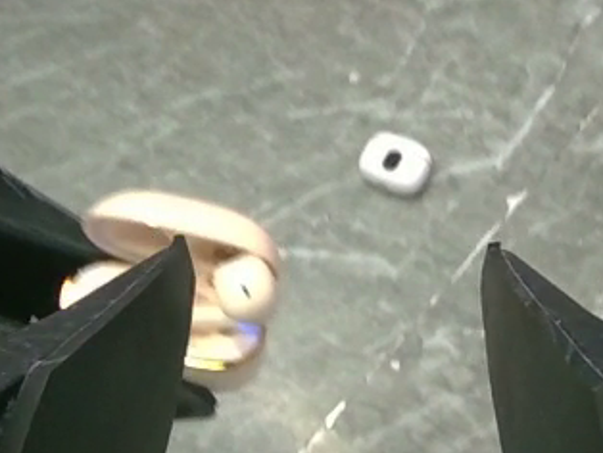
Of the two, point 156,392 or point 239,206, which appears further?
point 239,206

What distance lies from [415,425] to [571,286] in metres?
0.152

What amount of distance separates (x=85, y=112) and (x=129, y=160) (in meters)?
0.068

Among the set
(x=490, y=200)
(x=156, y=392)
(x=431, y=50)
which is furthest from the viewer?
(x=431, y=50)

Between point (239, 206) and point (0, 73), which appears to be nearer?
point (239, 206)

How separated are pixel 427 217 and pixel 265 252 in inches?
15.43

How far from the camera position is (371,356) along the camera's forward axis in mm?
524

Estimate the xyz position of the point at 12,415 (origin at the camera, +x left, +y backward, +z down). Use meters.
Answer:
(0.029, -0.080, 0.019)

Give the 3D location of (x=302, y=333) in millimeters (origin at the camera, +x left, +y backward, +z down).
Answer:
(-2, -536, 74)

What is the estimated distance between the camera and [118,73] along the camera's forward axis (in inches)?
26.29

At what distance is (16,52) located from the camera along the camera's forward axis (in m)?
0.688

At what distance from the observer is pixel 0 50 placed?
69.0 cm

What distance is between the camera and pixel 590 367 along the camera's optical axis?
84mm

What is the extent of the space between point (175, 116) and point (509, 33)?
30.6 centimetres

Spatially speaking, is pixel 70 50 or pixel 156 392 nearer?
pixel 156 392

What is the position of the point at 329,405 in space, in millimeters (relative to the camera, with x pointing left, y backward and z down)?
(-19, -509, 118)

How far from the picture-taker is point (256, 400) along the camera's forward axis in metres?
0.515

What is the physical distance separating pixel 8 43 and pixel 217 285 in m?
0.588

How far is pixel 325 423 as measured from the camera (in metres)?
0.503

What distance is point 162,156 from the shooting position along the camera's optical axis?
62.0cm

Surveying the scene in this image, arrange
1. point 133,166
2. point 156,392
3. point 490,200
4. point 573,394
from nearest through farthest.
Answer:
1. point 573,394
2. point 156,392
3. point 490,200
4. point 133,166

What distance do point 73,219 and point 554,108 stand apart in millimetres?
495

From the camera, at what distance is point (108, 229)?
0.205 metres
